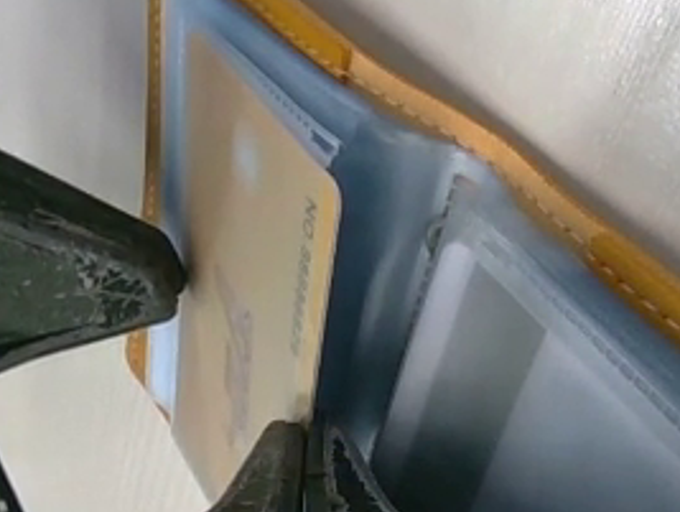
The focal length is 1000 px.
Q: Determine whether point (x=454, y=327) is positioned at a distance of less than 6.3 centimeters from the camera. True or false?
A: false
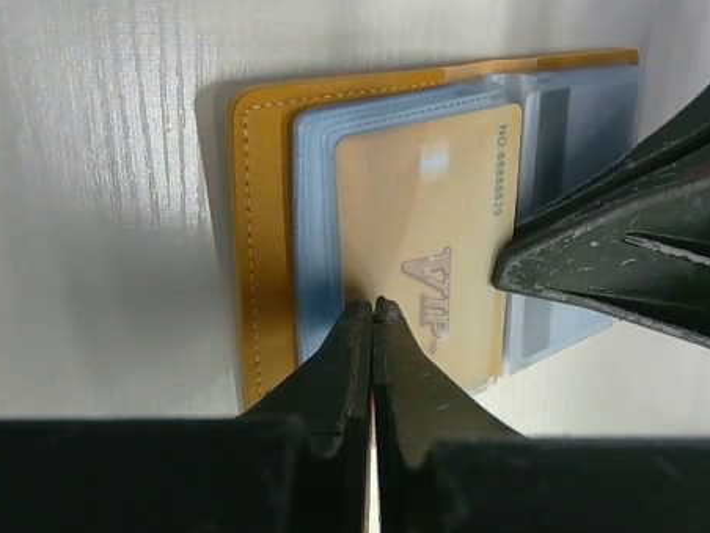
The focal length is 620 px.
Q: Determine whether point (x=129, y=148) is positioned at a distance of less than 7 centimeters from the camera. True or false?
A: false
